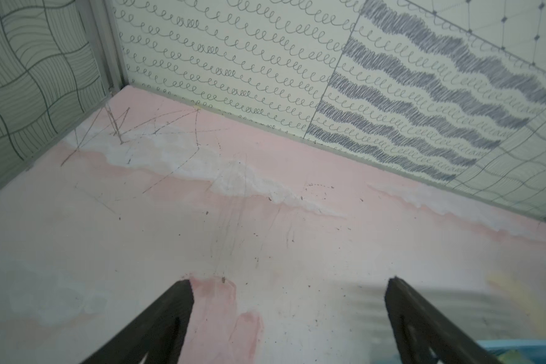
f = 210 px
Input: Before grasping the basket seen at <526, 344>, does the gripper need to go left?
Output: no
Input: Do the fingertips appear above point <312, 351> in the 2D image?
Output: yes
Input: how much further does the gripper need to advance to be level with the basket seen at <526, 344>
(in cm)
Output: 6.0 cm
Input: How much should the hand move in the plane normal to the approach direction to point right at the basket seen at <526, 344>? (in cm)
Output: 25.6 cm to the right, then 16.7 cm down
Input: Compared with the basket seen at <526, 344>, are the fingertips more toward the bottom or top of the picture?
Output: top
